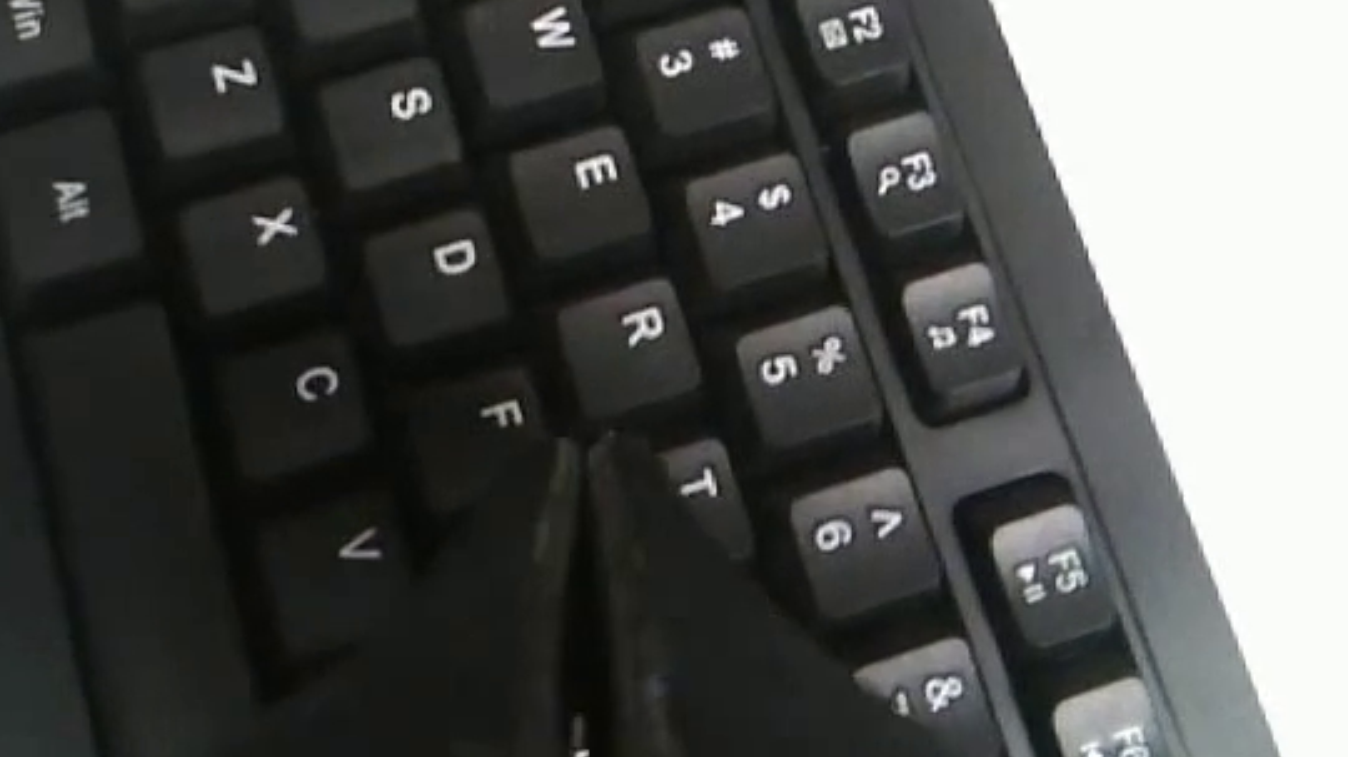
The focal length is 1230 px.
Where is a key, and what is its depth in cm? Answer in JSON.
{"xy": [133, 515], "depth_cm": 13.7}
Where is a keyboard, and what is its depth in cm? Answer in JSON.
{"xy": [350, 96], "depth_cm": 14.6}
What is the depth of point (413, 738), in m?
0.064
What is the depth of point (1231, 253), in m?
0.170
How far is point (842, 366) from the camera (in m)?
0.142
